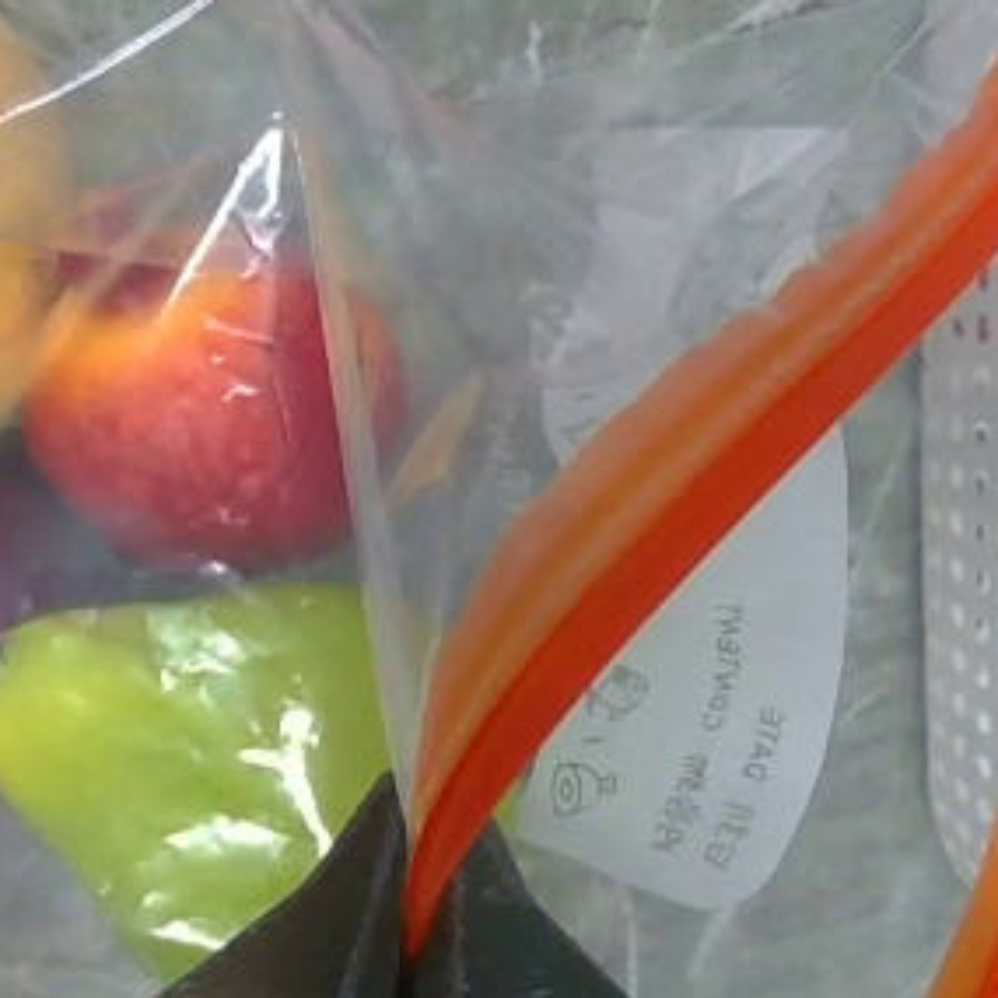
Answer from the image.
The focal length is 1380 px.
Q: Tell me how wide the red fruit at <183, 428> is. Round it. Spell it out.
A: five centimetres
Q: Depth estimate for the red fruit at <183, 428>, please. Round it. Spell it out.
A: twenty-three centimetres
